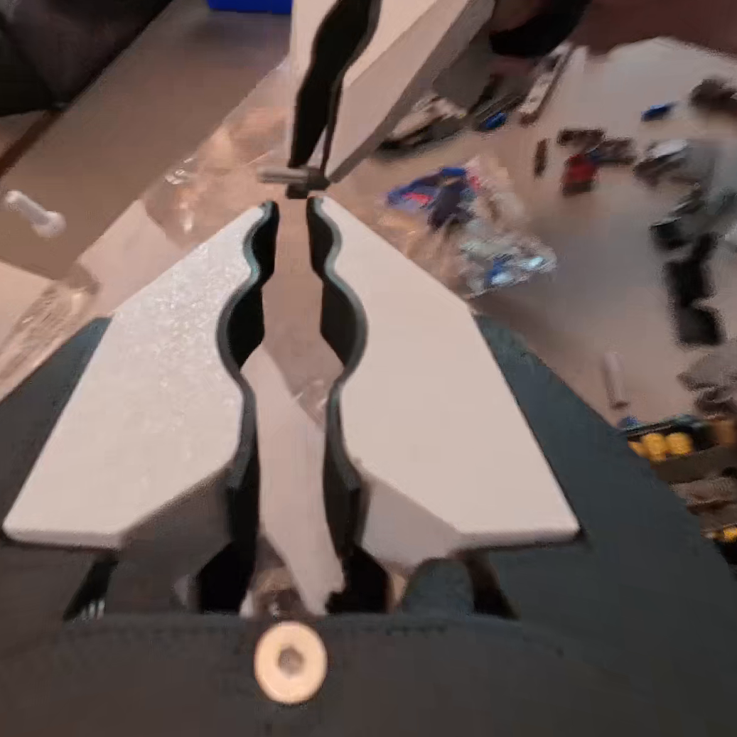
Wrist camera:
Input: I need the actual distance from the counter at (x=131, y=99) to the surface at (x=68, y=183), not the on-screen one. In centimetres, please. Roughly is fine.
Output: approx. 9 centimetres
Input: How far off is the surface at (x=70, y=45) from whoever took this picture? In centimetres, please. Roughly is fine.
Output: approx. 39 centimetres
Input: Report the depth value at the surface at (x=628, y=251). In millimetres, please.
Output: approx. 294 millimetres
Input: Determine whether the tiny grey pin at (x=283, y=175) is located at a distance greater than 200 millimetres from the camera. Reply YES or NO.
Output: NO
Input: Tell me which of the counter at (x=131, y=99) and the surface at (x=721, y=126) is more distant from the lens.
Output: the counter at (x=131, y=99)
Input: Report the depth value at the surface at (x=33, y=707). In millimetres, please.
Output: approx. 49 millimetres
